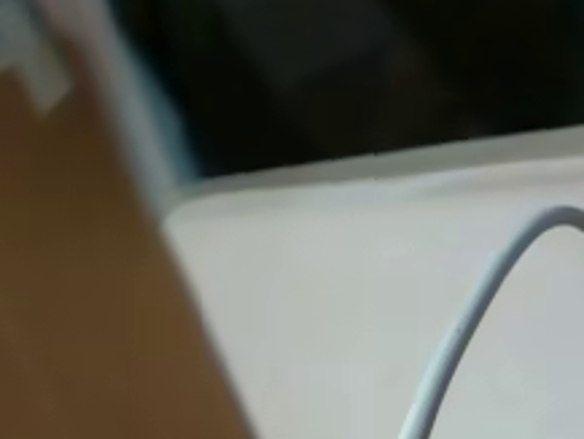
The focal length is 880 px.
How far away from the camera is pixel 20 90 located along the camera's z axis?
104.0cm

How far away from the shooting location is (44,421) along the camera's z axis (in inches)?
40.78

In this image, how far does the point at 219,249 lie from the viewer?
1.048 meters

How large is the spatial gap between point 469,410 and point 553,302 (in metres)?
0.182

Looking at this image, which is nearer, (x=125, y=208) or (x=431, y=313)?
(x=431, y=313)

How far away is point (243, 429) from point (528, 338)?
571mm

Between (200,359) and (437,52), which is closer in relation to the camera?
(437,52)

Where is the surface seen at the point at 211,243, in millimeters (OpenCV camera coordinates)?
(-94, 30, 1059)

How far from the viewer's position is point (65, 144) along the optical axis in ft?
3.505

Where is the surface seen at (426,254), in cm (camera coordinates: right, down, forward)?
(11.9, 3.1, 76.1)

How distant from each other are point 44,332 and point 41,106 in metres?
0.264

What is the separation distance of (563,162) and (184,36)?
22.74 inches

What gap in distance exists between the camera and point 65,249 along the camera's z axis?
1.062 meters

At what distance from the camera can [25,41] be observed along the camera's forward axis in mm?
1045

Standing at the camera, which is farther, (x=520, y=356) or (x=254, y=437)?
(x=254, y=437)

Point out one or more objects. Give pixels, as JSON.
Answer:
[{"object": "white cable", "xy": [475, 319]}]

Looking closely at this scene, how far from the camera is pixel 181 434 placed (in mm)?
1130

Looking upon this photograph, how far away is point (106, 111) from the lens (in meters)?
1.098
